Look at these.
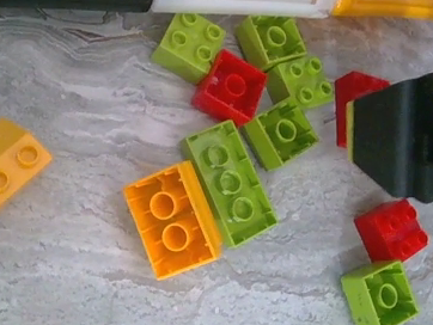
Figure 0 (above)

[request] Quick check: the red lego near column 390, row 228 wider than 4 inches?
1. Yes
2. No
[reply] 2. No
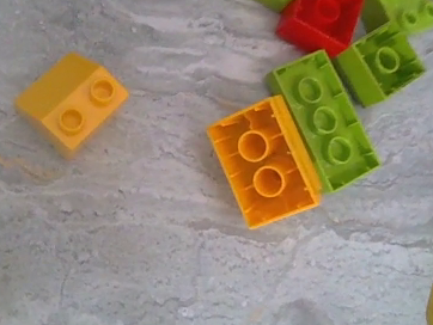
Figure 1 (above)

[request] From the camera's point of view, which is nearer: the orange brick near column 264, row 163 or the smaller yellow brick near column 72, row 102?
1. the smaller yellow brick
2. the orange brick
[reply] 1. the smaller yellow brick
